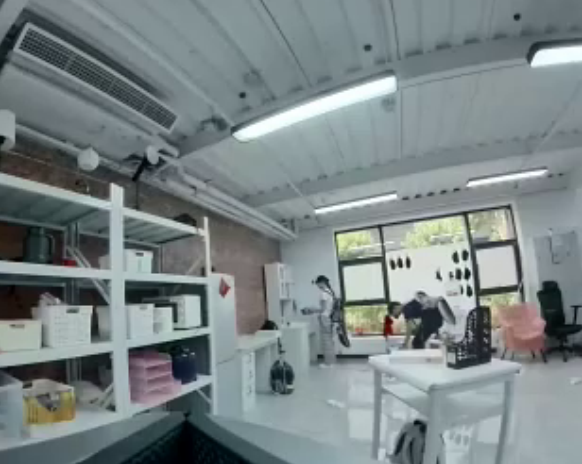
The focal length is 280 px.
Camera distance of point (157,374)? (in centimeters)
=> Point (157,374) sits about 153.7 centimeters away.
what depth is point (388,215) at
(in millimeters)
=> Roughly 5704 millimeters.
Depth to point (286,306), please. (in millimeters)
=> It's roughly 5484 millimeters from the lens.
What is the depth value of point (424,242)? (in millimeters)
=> The camera is 5447 millimeters from point (424,242).
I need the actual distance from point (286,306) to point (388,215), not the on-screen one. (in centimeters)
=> Straight line: 258.6 centimeters.
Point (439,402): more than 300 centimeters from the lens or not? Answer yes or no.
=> No
